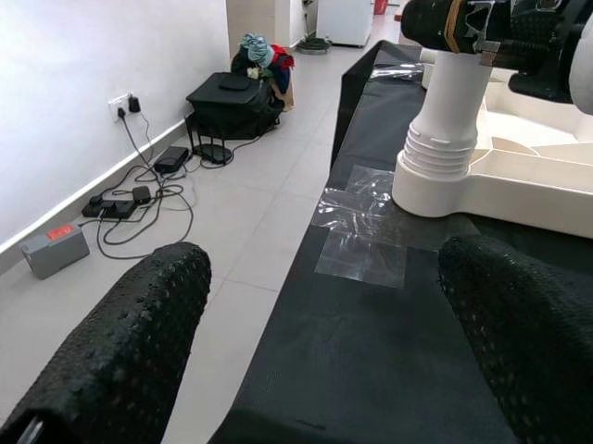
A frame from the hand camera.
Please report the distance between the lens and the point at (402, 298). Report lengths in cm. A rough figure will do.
About 23 cm.
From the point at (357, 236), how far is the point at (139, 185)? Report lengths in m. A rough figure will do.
1.45 m or so.
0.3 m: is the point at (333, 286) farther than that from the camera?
No
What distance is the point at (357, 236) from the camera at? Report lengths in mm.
Roughly 276 mm.
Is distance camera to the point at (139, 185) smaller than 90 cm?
No
